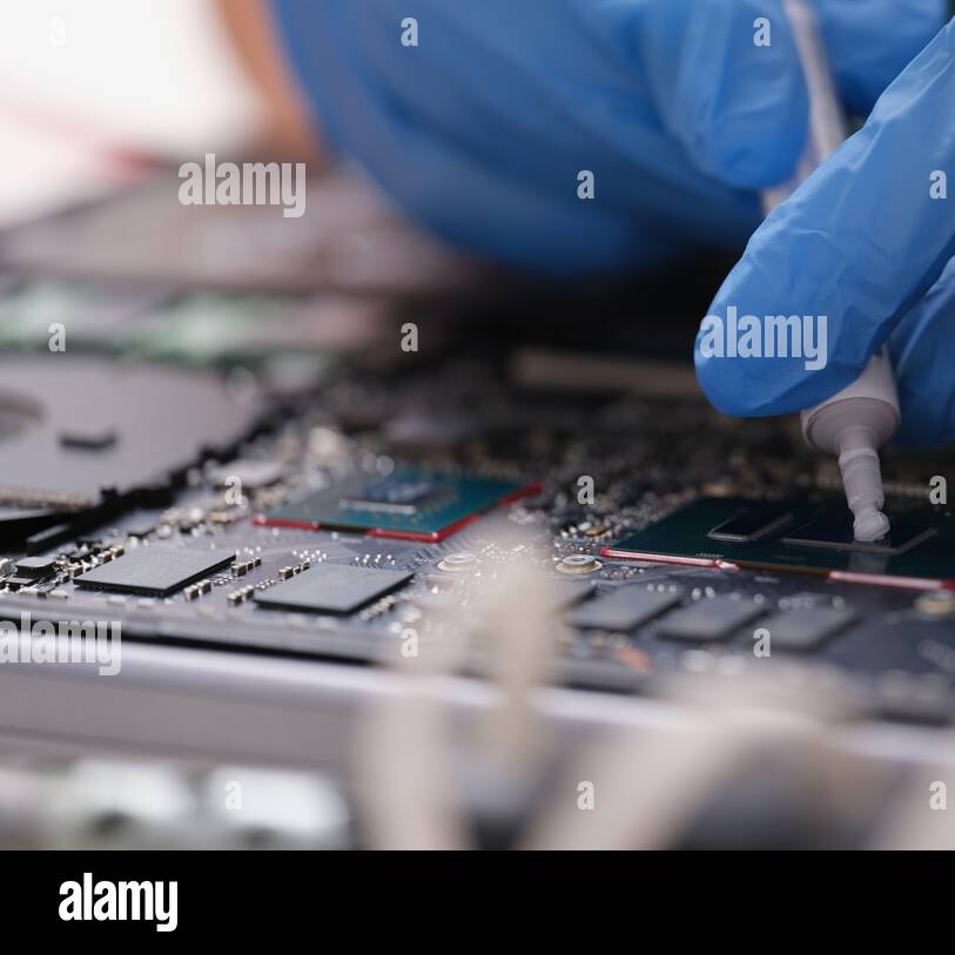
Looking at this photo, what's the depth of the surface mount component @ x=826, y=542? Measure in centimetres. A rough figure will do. Roughly 25 centimetres
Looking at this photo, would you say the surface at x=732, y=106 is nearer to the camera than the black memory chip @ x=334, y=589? No
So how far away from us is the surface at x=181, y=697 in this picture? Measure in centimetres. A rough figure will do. Roughly 23 centimetres
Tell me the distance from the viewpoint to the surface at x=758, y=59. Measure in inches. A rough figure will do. Roughly 11 inches
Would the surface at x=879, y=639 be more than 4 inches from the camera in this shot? Yes
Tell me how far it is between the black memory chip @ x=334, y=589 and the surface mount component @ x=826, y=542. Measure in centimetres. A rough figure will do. Roughly 4 centimetres
